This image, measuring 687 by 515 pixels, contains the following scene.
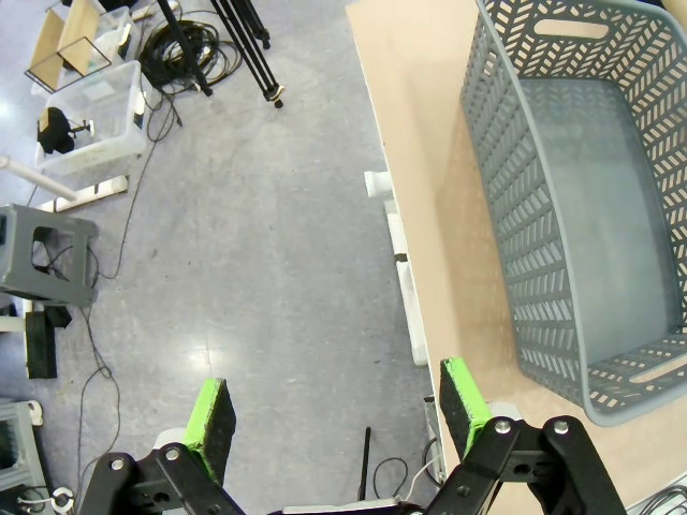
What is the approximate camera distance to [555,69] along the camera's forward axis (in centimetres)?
31.3

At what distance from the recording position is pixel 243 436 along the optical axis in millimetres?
1146

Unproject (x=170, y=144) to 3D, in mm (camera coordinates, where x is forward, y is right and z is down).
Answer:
(1335, -653, -443)

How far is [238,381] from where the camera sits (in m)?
1.18

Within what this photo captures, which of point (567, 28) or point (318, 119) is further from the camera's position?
point (318, 119)

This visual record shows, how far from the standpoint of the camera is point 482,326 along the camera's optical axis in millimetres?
306

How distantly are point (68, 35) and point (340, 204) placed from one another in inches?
52.08

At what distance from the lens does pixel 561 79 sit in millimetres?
328

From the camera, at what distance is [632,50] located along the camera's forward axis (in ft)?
0.88

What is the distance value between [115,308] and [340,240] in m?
0.87

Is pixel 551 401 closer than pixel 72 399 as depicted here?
Yes

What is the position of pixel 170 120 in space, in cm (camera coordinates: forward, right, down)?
(135.1, -67.1, -54.8)

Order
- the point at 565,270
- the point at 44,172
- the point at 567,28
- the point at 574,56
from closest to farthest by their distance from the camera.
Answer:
the point at 565,270
the point at 574,56
the point at 567,28
the point at 44,172

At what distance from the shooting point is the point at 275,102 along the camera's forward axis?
4.232ft

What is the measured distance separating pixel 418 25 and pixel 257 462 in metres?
1.25

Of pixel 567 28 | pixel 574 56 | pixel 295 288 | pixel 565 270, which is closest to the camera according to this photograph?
pixel 565 270

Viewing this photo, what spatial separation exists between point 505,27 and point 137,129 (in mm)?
1406

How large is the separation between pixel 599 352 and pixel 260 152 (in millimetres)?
1214

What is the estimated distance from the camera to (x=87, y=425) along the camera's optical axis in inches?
47.34

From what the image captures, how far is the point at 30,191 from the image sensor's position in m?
1.47

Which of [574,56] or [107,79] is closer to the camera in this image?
[574,56]

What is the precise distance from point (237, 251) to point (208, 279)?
0.14 meters

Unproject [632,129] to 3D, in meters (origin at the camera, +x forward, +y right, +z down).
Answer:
(0.316, 0.312, -0.141)
